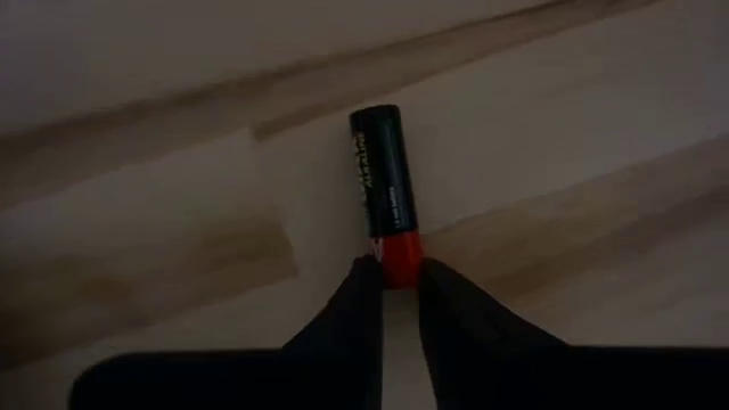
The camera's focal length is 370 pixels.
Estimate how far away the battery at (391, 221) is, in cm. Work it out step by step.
Actual size ≈ 4.8 cm
Edges: (373, 106), (402, 287)
Size in pixels = √((402 − 373)² + (287 − 106)²) = 183 px
Distance = focal length × actual size ÷ size in pixels = 370 × 4.8 ÷ 183 = 9.7 cm
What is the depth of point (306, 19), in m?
0.11
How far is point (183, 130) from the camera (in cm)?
10.8
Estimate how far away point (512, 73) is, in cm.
11.1
